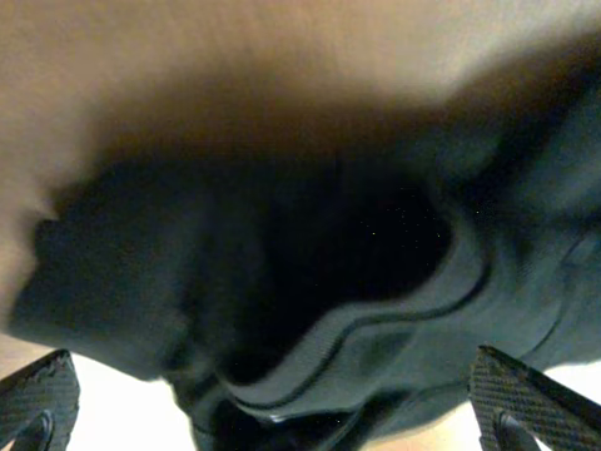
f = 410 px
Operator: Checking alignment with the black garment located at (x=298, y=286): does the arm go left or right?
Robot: right
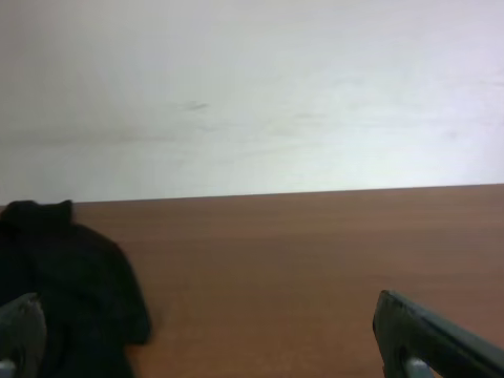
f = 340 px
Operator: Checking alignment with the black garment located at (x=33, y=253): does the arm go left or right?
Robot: left
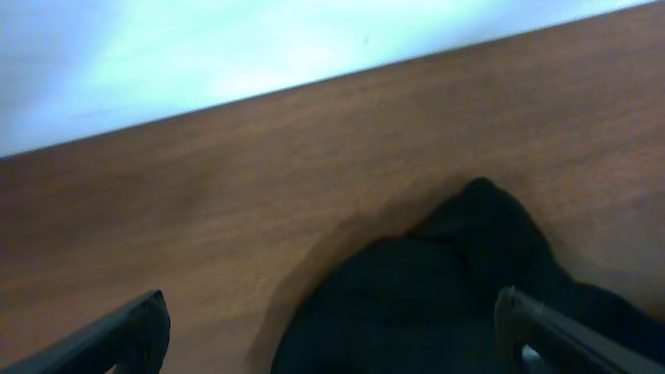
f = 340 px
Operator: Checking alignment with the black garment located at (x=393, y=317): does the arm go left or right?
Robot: right
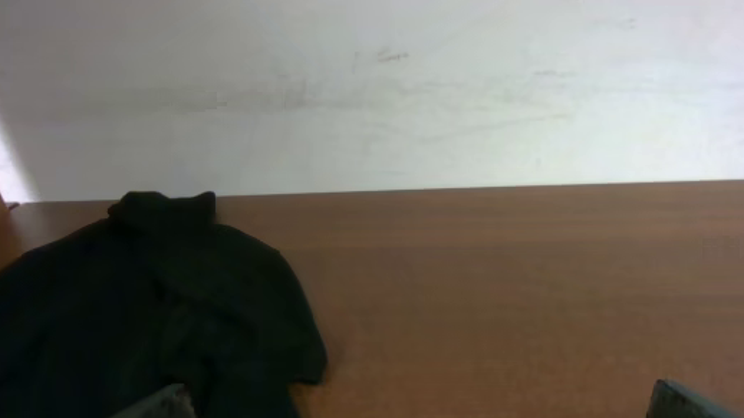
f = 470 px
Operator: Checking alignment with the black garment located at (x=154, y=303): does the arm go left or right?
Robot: left
